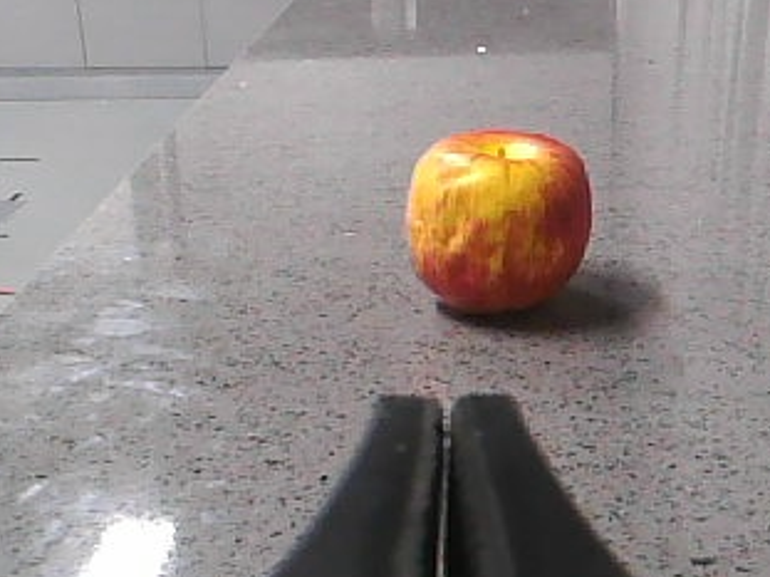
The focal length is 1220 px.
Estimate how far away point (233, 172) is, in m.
0.649
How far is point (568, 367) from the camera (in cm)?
42.7
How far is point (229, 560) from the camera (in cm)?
32.6
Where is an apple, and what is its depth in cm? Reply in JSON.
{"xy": [501, 221], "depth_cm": 43.7}
